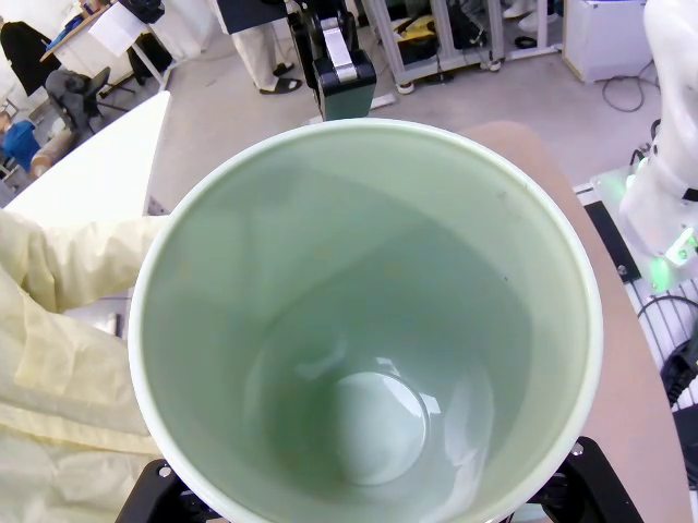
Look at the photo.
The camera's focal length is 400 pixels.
Q1. quick q: the spot at x=416, y=51 under 4m from the cam? Answer yes or no.
A1. Yes.

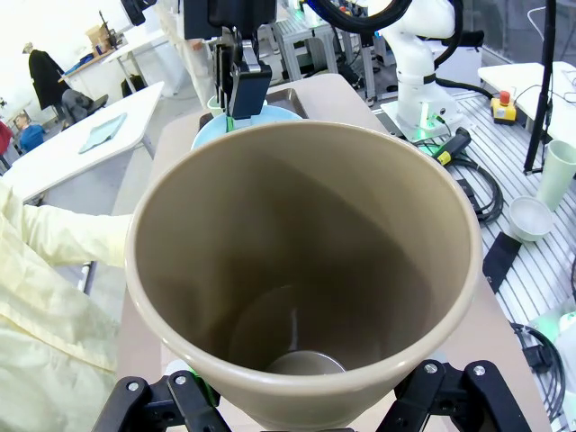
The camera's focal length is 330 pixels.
Q2. quick q: the spot at x=528, y=60 under 4.8m from the cam? Answer yes or no.
A2. Yes.

